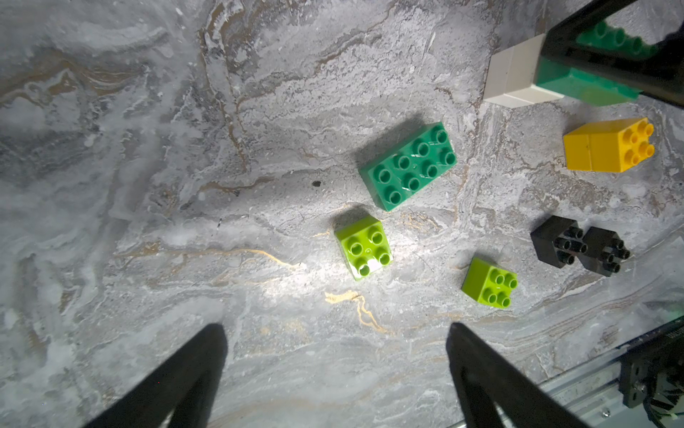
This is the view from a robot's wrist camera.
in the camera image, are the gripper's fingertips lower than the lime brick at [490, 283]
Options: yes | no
yes

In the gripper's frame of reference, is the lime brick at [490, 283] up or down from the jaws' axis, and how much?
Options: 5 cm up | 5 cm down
5 cm down

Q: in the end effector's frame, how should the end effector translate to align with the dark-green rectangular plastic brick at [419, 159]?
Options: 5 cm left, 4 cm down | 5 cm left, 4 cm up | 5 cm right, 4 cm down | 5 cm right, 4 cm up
5 cm right, 4 cm up

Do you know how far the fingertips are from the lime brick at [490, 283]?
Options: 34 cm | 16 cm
16 cm

